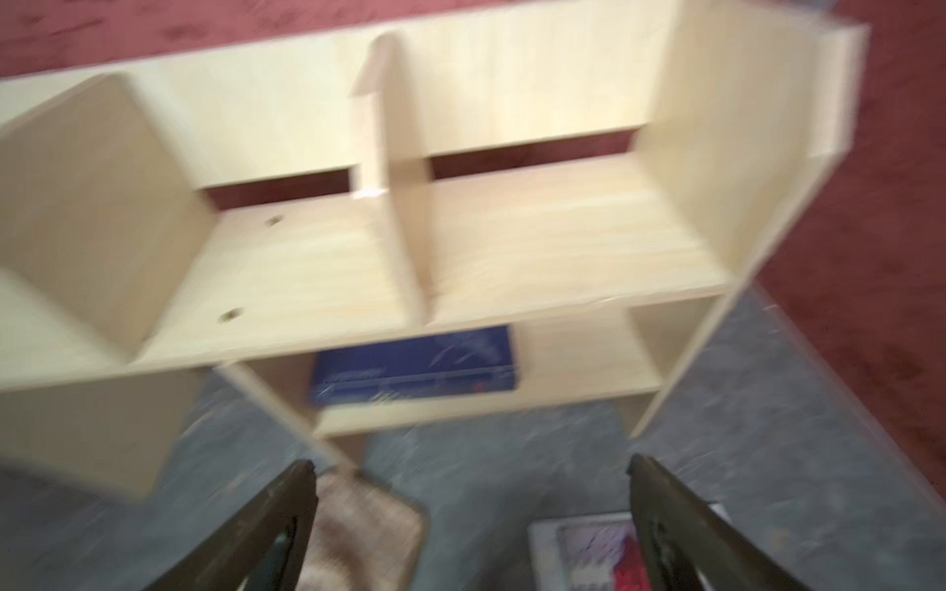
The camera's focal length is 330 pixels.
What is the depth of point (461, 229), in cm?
26.0
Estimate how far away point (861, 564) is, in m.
0.305
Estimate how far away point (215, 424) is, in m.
0.446
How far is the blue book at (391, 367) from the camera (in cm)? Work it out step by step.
True size ≈ 18.1 cm
Opposite edges: (313, 374), (512, 357)
Apparent size = √((512 - 313)² + (374 - 357)²) = 200 px
Distance = focal length · true size / apparent size = 330 · 18.1 / 200 = 29.9 cm
